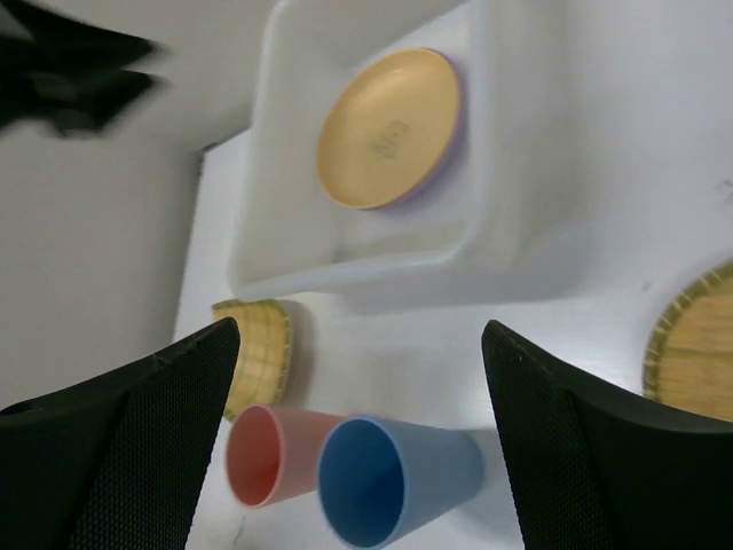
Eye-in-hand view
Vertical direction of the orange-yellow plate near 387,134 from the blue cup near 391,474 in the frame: up
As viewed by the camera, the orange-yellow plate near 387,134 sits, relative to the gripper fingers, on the right.
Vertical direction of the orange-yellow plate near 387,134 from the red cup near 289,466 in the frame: up
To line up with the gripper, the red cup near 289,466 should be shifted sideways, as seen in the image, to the right.
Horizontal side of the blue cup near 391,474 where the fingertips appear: left
